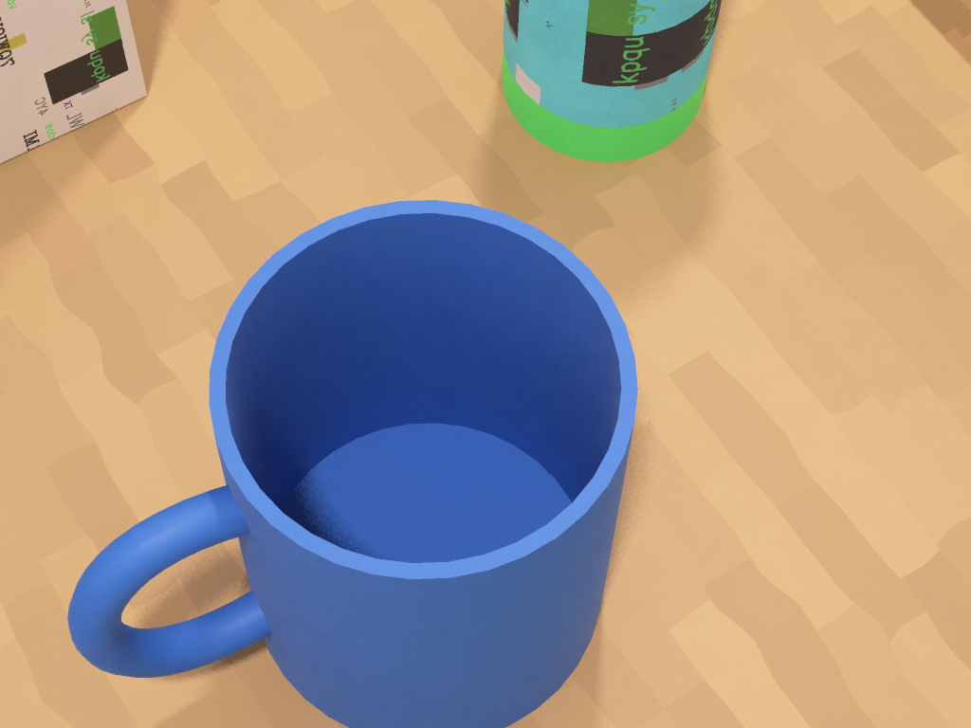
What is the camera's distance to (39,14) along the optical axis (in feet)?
1.502

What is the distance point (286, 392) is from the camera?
0.412 m

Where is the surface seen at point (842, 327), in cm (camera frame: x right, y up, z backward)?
(8.5, 0.9, -47.6)

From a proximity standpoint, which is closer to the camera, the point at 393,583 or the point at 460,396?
the point at 393,583

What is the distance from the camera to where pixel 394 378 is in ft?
1.432

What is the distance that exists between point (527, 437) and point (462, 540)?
0.090ft

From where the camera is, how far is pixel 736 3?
0.522m

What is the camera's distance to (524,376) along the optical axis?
0.424 m

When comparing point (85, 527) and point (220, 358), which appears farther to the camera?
point (85, 527)

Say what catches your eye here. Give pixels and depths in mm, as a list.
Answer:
- mug (401,452): 454 mm

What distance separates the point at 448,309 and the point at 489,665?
7.4 centimetres

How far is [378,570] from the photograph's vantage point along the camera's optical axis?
0.344m

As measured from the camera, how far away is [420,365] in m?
0.433

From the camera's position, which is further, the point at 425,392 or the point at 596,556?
the point at 425,392

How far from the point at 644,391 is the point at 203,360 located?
0.340ft

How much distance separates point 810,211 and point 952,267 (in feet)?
0.121

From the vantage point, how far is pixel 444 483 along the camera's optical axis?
17.72 inches

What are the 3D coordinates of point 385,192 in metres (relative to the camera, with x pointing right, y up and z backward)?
(-0.025, 0.042, -0.492)
